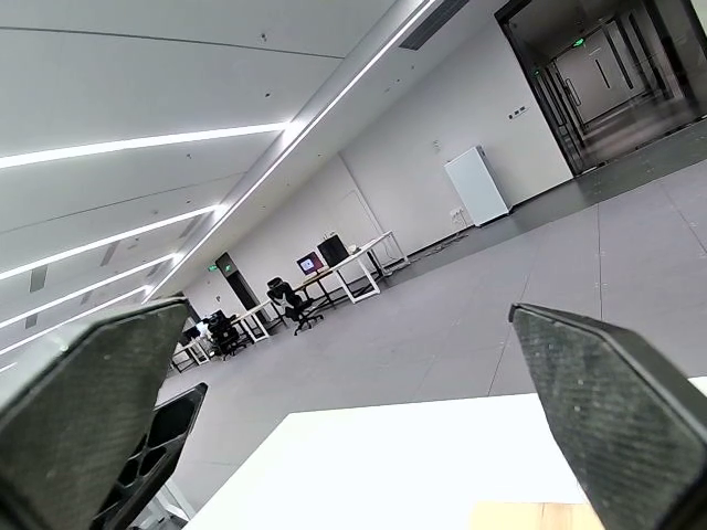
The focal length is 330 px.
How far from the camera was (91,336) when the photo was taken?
0.199 feet

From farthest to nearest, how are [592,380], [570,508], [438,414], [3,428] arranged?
1. [438,414]
2. [570,508]
3. [592,380]
4. [3,428]

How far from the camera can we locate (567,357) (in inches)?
2.89

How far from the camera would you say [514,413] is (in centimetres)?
39.7

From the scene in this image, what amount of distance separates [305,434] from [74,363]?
0.65m

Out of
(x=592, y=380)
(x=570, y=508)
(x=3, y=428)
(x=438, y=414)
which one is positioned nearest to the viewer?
(x=3, y=428)

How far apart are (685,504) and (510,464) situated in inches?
13.72

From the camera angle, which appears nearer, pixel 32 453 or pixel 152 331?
pixel 32 453

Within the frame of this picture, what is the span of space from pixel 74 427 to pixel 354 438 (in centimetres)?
53.0

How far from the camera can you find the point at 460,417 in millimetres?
442

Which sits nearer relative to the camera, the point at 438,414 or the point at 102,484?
the point at 102,484

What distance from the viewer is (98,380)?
62 mm

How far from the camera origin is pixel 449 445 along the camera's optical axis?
0.41 m

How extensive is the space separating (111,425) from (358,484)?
44.3 cm

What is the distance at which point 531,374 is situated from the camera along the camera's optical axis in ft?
0.29

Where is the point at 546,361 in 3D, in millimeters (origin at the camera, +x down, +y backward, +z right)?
(18, -81, 47)

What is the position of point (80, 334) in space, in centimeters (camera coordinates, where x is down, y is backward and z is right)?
(0.9, -6.0, -4.8)

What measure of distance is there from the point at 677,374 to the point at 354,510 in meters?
0.44

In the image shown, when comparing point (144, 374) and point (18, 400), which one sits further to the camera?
point (144, 374)

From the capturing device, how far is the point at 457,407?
461 millimetres

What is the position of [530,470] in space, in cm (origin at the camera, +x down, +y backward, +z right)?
(17.7, -32.1, 17.1)

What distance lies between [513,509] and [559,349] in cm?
30.4

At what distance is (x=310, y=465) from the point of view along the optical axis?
54.0cm
